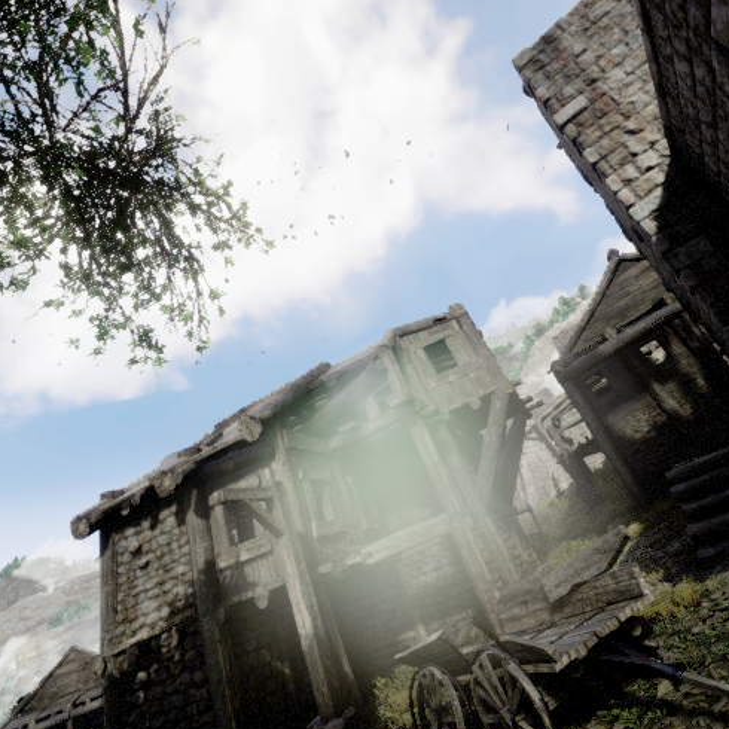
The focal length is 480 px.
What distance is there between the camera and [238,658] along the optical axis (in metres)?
9.54

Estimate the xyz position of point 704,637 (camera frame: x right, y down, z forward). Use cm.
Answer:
(390, 313, 570)

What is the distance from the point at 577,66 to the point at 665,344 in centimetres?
1240

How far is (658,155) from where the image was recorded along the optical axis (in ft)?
30.7

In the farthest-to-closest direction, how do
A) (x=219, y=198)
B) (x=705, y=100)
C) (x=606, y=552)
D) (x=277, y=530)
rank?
(x=277, y=530), (x=705, y=100), (x=606, y=552), (x=219, y=198)

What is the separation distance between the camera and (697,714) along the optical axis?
14.6 ft

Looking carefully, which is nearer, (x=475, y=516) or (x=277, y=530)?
(x=277, y=530)

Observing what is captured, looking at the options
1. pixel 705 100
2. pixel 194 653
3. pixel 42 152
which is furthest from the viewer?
pixel 194 653

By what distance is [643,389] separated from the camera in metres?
18.9

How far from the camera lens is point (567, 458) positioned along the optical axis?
2828 centimetres

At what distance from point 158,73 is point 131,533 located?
11041 mm

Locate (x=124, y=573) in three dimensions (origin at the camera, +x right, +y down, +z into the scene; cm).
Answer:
(-540, 468, 1076)

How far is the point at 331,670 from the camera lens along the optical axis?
7.47 m

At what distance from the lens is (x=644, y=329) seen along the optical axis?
1738cm

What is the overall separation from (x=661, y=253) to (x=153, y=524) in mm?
12087

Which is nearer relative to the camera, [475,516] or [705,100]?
[705,100]

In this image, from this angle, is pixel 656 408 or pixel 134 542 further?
pixel 656 408

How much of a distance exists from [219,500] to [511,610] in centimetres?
472

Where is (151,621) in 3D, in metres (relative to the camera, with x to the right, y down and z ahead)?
(-4.47, 5.34, 10.07)

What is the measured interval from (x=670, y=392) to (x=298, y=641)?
16.0 metres

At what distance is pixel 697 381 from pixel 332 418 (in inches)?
569

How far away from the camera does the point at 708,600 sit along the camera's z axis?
267 inches

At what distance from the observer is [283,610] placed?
50.7 ft
